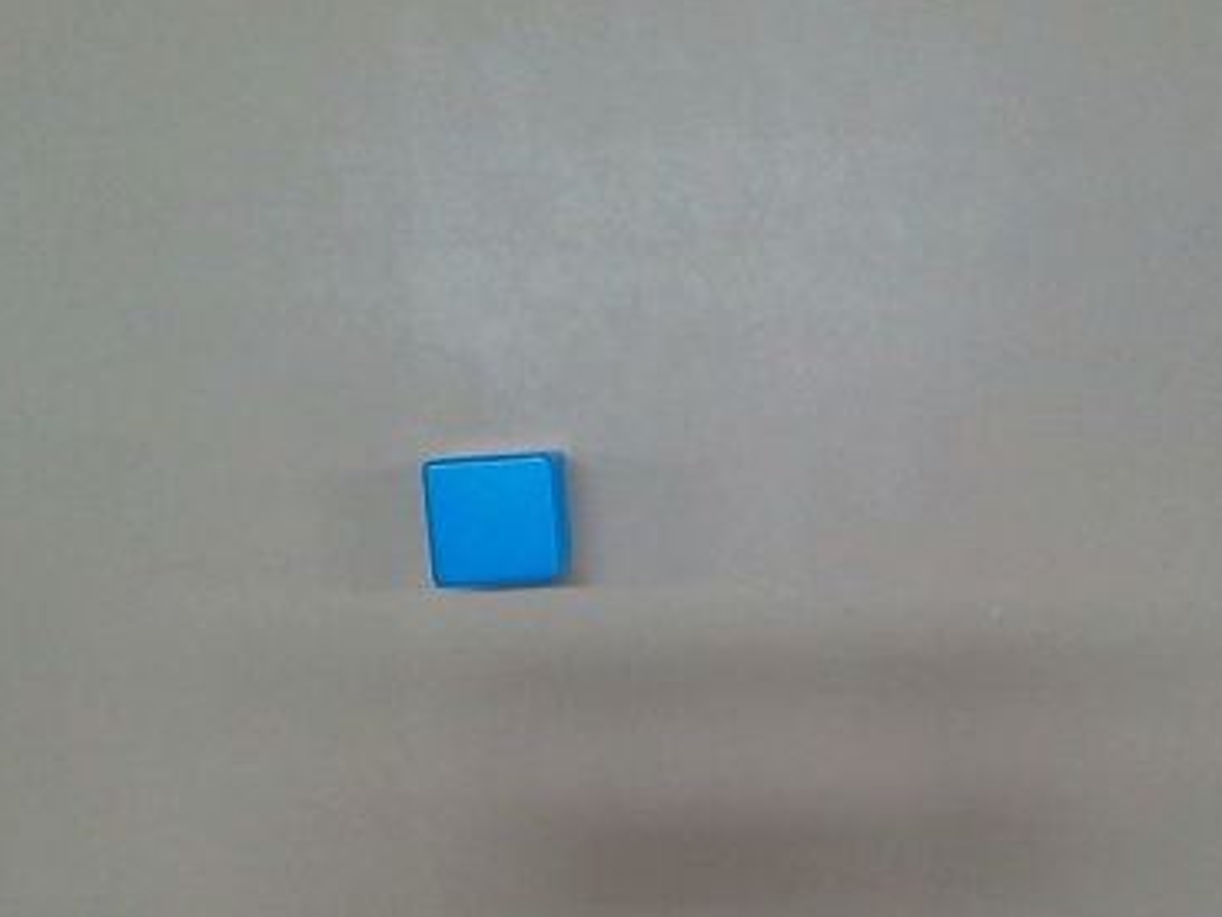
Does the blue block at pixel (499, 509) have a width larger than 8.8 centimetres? No
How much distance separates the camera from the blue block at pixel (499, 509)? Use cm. About 50.0 centimetres
